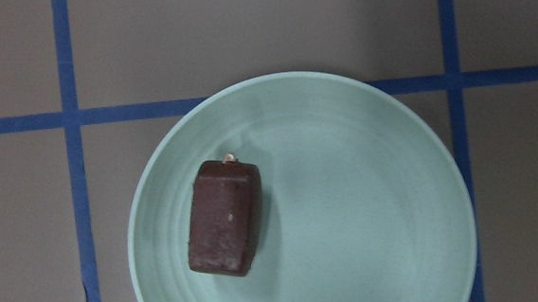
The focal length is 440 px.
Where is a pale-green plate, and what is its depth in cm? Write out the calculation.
Position in the image: (350, 300)
Opposite edges: (129, 230), (475, 230)
Size in the image = 475 - 129 = 346 px
Physical size ≈ 19.8 cm
Depth = focal length · physical size / size in the image = 440 · 19.8 / 346 = 25.2 cm
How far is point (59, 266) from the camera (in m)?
0.274
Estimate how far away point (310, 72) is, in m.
0.249
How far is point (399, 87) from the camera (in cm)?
27.4
